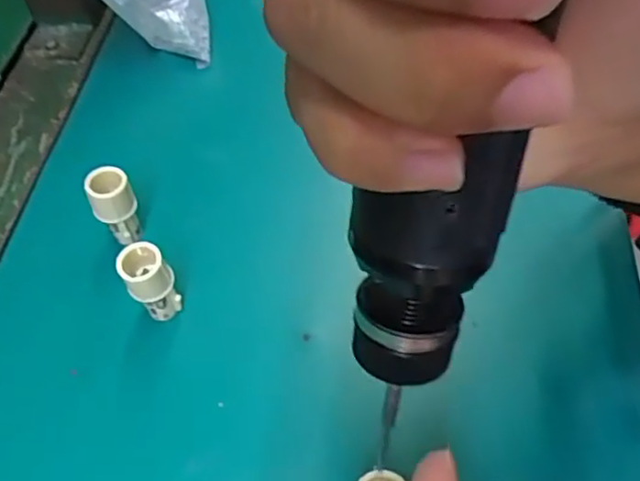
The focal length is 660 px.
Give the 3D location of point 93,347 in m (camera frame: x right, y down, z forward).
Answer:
(-0.102, 0.048, 0.299)

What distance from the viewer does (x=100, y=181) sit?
1.013 feet

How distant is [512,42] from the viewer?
100mm

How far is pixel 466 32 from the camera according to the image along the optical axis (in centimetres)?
9.8

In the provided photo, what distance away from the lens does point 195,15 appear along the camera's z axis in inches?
16.22

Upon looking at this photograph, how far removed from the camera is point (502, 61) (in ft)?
0.327

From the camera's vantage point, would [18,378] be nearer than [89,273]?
Yes

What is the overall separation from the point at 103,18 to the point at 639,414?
0.376 meters

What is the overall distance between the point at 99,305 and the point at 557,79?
0.849 ft

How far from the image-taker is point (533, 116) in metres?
0.106

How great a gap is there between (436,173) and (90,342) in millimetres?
232

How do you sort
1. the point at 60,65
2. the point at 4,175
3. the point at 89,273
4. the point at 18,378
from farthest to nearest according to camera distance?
1. the point at 60,65
2. the point at 4,175
3. the point at 89,273
4. the point at 18,378

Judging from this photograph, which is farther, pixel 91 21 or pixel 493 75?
pixel 91 21

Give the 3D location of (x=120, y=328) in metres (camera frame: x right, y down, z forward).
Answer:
(-0.091, 0.040, 0.304)

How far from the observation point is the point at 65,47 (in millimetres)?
423

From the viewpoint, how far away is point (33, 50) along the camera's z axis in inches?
16.77

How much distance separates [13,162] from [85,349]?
13.2cm

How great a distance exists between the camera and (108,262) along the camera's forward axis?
0.325m

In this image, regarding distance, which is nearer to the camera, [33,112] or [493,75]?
[493,75]

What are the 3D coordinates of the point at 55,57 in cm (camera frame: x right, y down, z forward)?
(-16.8, -11.6, 42.0)

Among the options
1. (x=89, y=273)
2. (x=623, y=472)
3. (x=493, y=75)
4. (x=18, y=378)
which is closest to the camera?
(x=493, y=75)

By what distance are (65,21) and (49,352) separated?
9.39 inches

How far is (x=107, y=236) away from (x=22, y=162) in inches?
3.16
